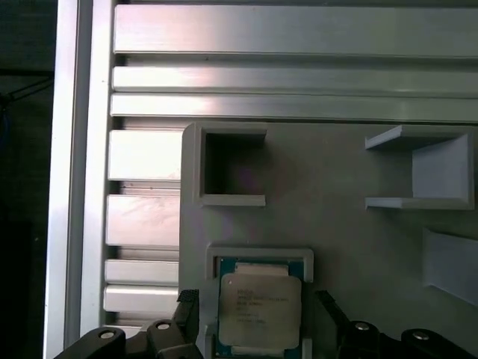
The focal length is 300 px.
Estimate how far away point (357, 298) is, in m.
0.169
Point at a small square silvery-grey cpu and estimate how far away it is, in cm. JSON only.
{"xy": [259, 306], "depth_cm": 15.5}
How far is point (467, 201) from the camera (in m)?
0.130
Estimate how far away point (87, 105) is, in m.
0.186
